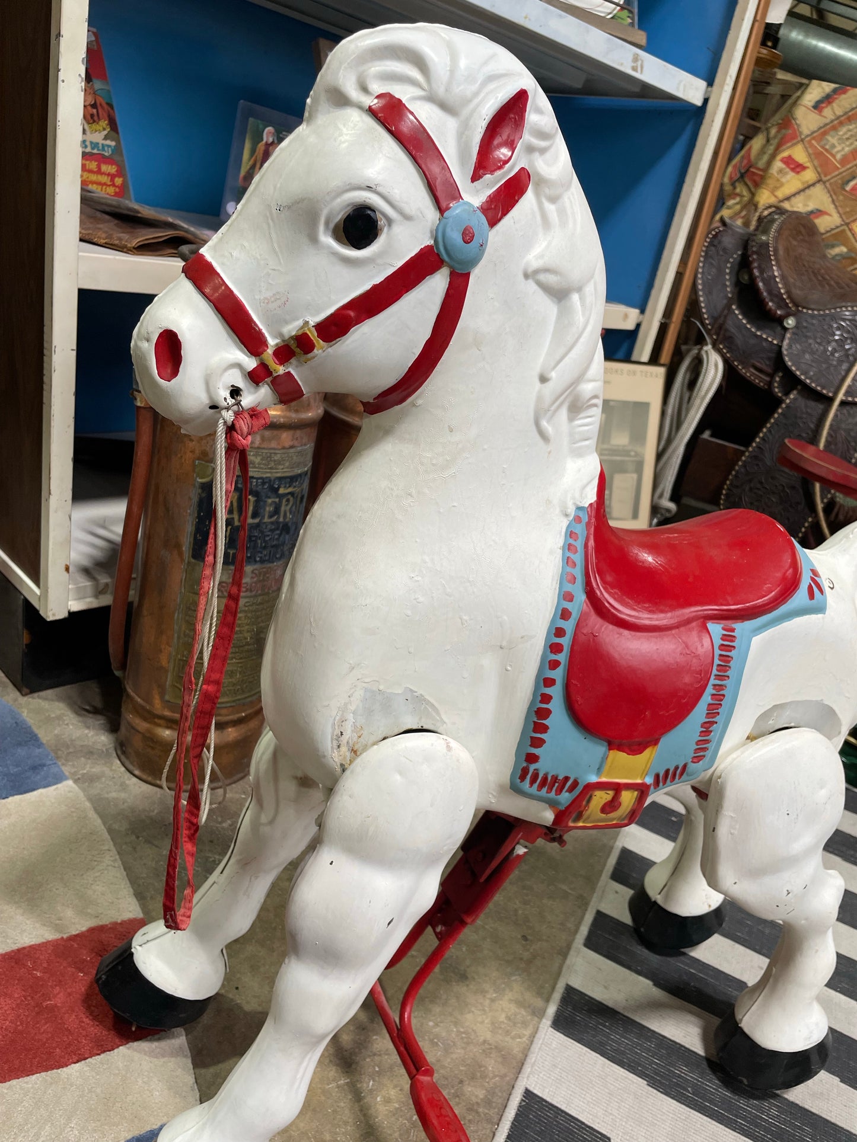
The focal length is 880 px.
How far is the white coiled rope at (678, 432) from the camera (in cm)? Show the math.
Opposite edges: (713, 348), (651, 525)
Physical span ~ 37.6 cm
Apparent span = sqrt((713 - 651)**2 + (525 - 348)**2) = 188 px
Distance = focal length * physical span / apparent span = 880 * 37.6 / 188 = 176.0 cm
